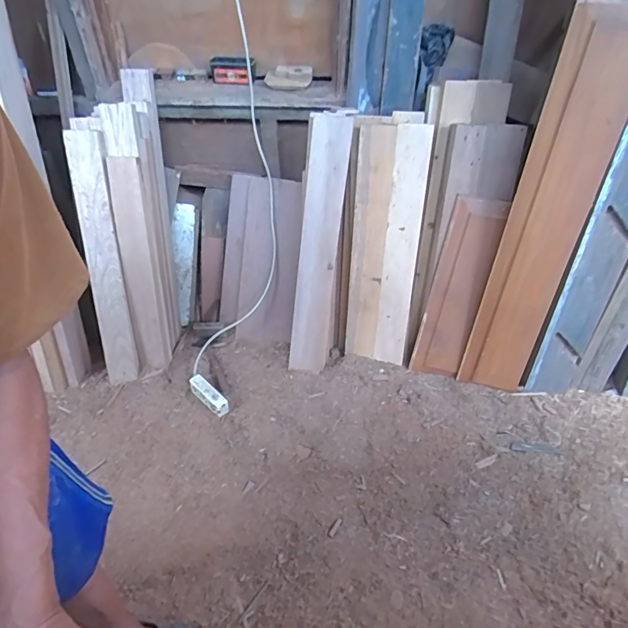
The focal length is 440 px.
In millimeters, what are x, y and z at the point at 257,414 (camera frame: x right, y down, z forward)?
(-175, 310, 1350)

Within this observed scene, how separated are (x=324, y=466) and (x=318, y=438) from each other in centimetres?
9.2

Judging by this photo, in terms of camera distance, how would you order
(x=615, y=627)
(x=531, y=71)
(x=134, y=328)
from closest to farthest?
(x=615, y=627)
(x=531, y=71)
(x=134, y=328)

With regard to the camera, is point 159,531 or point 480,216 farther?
point 480,216

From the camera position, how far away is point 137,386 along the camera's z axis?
4.572ft

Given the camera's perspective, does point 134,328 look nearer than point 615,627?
No

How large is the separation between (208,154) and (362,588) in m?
1.340

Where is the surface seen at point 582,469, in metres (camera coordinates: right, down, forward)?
(0.775, 0.449, 1.268)

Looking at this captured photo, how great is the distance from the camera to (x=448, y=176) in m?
1.183

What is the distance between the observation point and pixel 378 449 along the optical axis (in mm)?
1266

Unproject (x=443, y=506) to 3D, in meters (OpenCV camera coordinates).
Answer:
(0.353, 0.525, 1.198)

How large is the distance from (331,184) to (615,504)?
1159 millimetres

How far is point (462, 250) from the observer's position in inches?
51.35

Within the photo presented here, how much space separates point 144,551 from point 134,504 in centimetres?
13.0

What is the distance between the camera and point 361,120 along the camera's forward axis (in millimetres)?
1172

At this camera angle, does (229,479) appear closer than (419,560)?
No

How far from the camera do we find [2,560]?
1.133 feet

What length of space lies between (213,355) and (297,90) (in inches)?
34.56

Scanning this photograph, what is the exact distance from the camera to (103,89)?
1307mm

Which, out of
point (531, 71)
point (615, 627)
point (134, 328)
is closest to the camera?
point (615, 627)

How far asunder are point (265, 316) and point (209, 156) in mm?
564

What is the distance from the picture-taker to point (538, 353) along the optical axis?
138.7 cm

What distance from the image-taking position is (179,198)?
1.544m
